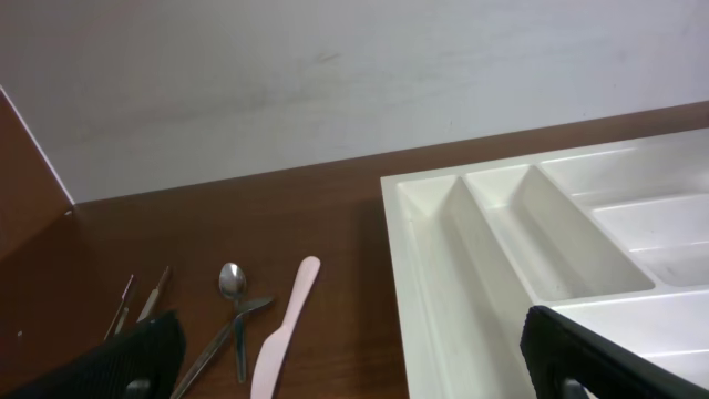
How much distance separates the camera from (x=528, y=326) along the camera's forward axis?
0.093 meters

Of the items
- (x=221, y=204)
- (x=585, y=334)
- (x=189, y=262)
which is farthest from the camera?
(x=221, y=204)

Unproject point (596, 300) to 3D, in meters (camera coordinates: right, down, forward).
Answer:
(0.157, 0.065, 0.232)

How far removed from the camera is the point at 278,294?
14.25 inches

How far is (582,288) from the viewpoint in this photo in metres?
0.304

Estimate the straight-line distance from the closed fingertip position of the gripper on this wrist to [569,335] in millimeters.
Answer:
51

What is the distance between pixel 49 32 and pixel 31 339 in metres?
0.449

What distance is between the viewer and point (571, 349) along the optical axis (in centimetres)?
7.5

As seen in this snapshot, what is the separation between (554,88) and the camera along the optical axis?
1.893ft

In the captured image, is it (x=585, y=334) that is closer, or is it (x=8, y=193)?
(x=585, y=334)

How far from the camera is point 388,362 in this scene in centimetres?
27.9

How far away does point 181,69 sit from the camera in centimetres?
55.5

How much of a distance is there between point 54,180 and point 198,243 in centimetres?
38.1

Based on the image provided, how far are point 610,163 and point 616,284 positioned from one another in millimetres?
189

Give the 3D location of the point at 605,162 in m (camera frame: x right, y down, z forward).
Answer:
(0.280, -0.043, 0.401)

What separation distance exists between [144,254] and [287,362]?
288mm

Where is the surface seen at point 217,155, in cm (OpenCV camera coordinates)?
(-23.7, -7.7, 61.4)

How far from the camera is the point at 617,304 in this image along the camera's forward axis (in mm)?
229

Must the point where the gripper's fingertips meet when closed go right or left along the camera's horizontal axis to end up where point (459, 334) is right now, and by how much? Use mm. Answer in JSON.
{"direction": "right", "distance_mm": 85}

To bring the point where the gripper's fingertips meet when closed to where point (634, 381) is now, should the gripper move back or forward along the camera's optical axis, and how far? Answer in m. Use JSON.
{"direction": "back", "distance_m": 0.036}

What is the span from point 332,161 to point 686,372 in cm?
50.1

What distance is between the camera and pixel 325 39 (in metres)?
0.541

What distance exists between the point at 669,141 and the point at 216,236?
0.549 metres

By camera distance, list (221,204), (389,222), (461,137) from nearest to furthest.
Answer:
1. (389,222)
2. (221,204)
3. (461,137)

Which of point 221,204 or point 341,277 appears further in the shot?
point 221,204

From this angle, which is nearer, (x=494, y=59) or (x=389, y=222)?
(x=389, y=222)

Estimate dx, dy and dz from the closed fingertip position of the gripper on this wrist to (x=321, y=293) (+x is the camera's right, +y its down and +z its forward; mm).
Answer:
(-33, 57, 259)
